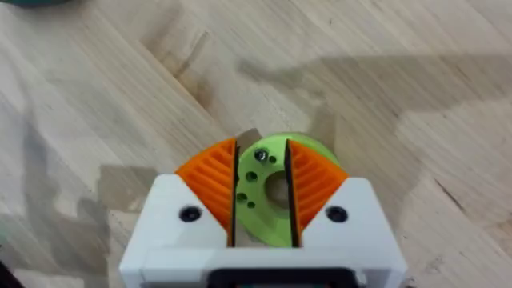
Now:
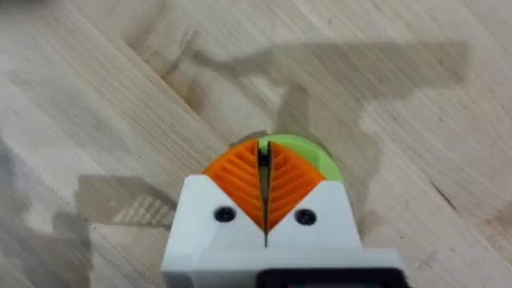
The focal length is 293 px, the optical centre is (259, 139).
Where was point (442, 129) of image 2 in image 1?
[446, 126]
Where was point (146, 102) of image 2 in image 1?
[160, 99]
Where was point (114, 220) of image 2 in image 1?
[130, 208]
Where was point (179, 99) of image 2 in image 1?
[190, 96]
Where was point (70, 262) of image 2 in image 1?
[91, 245]
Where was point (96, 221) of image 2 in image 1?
[114, 208]
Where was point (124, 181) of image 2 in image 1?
[139, 171]
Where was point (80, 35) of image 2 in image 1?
[105, 38]
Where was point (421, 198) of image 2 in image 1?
[425, 197]
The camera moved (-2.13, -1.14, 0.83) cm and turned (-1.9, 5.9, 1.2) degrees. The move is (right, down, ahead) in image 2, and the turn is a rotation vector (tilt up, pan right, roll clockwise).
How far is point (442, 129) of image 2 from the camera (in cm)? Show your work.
Match in image 1: (446, 126)
Lens distortion: small
Corrected for the turn = (446, 126) rotated by (1.9, -5.9, -1.2) degrees = (406, 114)
Shift in x = 406 - 442 = -36 px
Pixels from centre = 406 - 259 = 147 px
Depth = (focal length * move right - pixels from centre * move ahead) / shift = (293 * (-2.13) - 147 * 0.83) / (-36) = (-624.09 - 122.01) / (-36) = -746.1 / (-36) = 20.7 cm
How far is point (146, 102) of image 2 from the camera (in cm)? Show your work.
Match in image 1: (160, 99)
Lens distortion: small
Corrected for the turn = (160, 99) rotated by (1.9, -5.9, -1.2) degrees = (123, 90)
Shift in x = 123 - 146 = -23 px
Pixels from centre = 123 - 259 = -136 px
Depth = (focal length * move right - pixels from centre * move ahead) / shift = (293 * (-2.13) - (-136) * 0.83) / (-23) = (-624.09 - (-112.88)) / (-23) = -511.21 / (-23) = 22.2 cm
